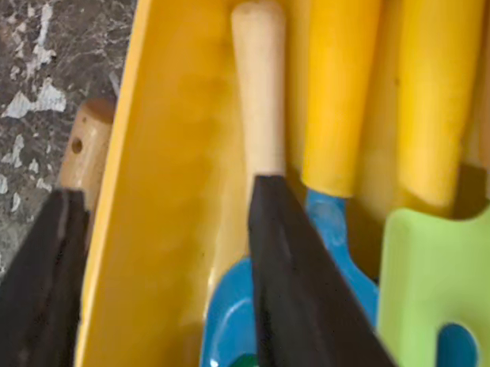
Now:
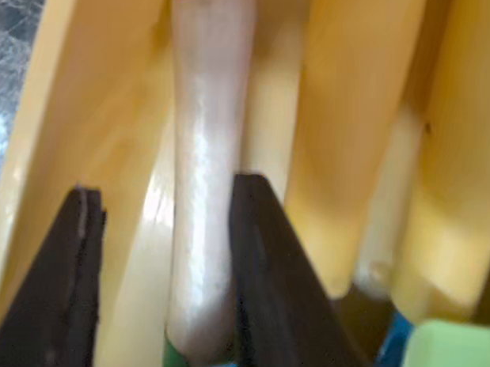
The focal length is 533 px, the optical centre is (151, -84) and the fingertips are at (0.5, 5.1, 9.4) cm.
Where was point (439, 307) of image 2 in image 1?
[415, 204]
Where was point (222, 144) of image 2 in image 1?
[269, 112]
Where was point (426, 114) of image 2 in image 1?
[396, 73]
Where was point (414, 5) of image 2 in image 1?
out of view
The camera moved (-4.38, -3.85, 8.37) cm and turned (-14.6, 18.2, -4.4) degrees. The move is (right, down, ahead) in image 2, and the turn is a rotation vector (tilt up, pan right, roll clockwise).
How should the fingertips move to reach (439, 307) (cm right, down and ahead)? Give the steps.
Same point in image 1: (415, 204)
Lens distortion: small
With the camera's turn undone = (415, 204) rotated by (14.6, -18.2, 4.4) degrees = (199, 40)
Shift in y = 40 − 307 = -267 px
Pixels from centre = 40 − (-84) = 124 px
Depth = (focal length × move down − pixels from centre × move ahead) ÷ shift = (533 × (-3.85) − 124 × 8.37) ÷ (-267) = (-2052.05 − 1037.88) ÷ (-267) = -3089.93 ÷ (-267) = 11.6 cm
Right of the camera ≈ 6.3 cm
Down from the camera ≈ 8.0 cm
Offset = (right, down, depth) − fingertips = (6.3, 8.0, 11.6) − (0.5, 5.1, 9.4) = (5.8, 2.9, 2.2) cm
Between the fingers? no
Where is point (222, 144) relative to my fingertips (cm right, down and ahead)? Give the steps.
Same point in image 1: (269, 112)
Lens distortion: small
With the camera's turn undone = (269, 112) rotated by (14.6, -18.2, 4.4) degrees = (86, -33)
Shift in y = -33 − 144 = -177 px
Pixels from centre = -33 − (-84) = 51 px
Depth = (focal length × move down − pixels from centre × move ahead) ÷ shift = (533 × (-3.85) − 51 × 8.37) ÷ (-177) = (-2052.05 − 426.87) ÷ (-177) = -2478.92 ÷ (-177) = 14.0 cm
Right of the camera ≈ 1.9 cm
Down from the camera ≈ 5.6 cm
Offset = (right, down, depth) − fingertips = (1.9, 5.6, 14.0) − (0.5, 5.1, 9.4) = (1.4, 0.5, 4.6) cm
Between the fingers? no
